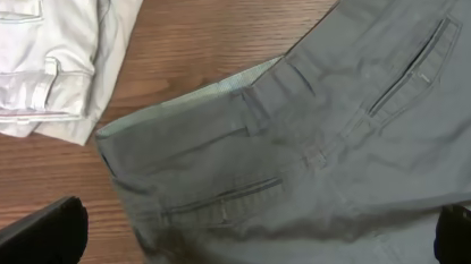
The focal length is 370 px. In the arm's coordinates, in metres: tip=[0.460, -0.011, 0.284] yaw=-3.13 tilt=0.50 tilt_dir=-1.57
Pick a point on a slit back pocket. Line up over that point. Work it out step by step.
Slit back pocket: pixel (414, 83)
Going straight down, the gripper lands at: (260, 132)
Offset right in the image ≈ 0.160 m
Offset up in the image ≈ 0.051 m
Image right, in the arm's axes = (cos(yaw), sin(yaw)) = (cos(-3.13), sin(-3.13)) = (-1.000, -0.012)
Image up, in the arm's axes = (-sin(yaw), cos(yaw)) = (0.012, -1.000)
Move = offset right × image right + offset up × image up = 0.160 × (-1.000, -0.012) + 0.051 × (0.012, -1.000) = (-0.159, -0.053) m
New position = tip + move = (0.460, -0.011) + (-0.159, -0.053) = (0.301, -0.064) m
Distance to move = √((-0.159)² + (-0.053)²) = 0.168 m
Lined up to begin with (within 0.02 m)? 0.168 ≥ 0.02, so no
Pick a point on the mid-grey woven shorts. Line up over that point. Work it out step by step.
Mid-grey woven shorts: pixel (439, 102)
Going straight down, the gripper lands at: (260, 132)
Offset right in the image ≈ 0.186 m
Offset up in the image ≈ 0.032 m
Image right, in the arm's axes = (cos(yaw), sin(yaw)) = (cos(-3.13), sin(-3.13)) = (-1.000, -0.012)
Image up, in the arm's axes = (-sin(yaw), cos(yaw)) = (0.012, -1.000)
Move = offset right × image right + offset up × image up = 0.186 × (-1.000, -0.012) + 0.032 × (0.012, -1.000) = (-0.186, -0.034) m
New position = tip + move = (0.460, -0.011) + (-0.186, -0.034) = (0.274, -0.045) m
Distance to move = √((-0.186)² + (-0.034)²) = 0.189 m
Lined up to begin with (within 0.02 m)? 0.189 ≥ 0.02, so no
